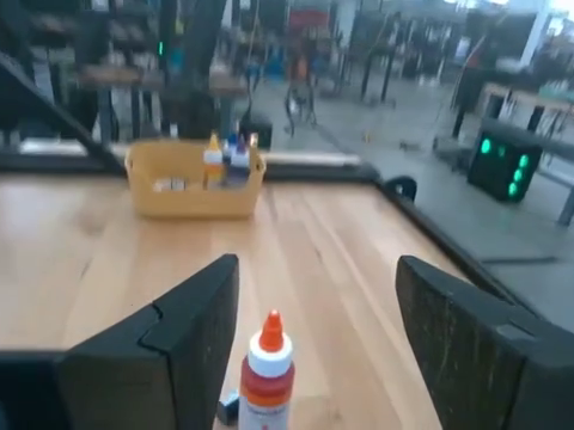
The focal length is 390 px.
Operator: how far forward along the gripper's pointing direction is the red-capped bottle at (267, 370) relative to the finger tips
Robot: Approx. 9.0 centimeters.
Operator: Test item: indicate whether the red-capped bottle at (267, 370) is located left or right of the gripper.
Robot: Left.
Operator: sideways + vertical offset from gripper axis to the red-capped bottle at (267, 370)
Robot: Left: 2.2 centimeters and down: 11.7 centimeters.
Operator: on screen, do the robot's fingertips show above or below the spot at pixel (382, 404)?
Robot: Above.
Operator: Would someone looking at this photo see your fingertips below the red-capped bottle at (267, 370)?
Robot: No.
